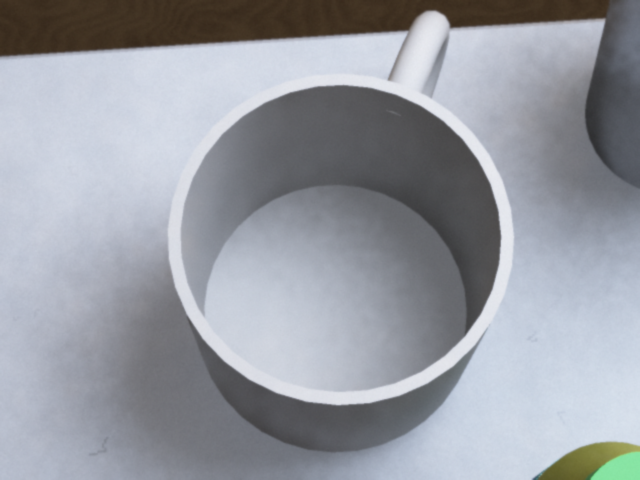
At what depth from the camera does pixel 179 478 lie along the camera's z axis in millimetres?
393

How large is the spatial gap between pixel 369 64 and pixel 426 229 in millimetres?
59

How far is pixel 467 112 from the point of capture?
1.399 ft

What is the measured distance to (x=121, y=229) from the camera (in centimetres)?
41.5

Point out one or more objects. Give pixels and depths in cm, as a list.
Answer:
- mug [342, 251]: 40.9 cm

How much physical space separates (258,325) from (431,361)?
0.171 ft

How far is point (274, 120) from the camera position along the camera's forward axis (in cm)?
35.3

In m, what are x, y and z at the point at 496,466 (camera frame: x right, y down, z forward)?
(0.051, 0.066, 0.395)

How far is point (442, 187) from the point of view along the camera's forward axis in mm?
376

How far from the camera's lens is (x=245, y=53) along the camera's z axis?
0.432m

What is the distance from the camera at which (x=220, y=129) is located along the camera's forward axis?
1.106 ft

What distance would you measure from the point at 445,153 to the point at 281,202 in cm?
7.5

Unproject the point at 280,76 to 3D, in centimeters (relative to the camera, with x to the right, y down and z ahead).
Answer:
(-1.3, -5.2, 43.0)

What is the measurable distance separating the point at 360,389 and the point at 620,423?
7.7 cm

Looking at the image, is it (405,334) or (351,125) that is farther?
(405,334)

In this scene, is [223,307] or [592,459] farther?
[223,307]

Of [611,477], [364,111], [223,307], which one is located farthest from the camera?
[223,307]

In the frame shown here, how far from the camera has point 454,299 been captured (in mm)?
405
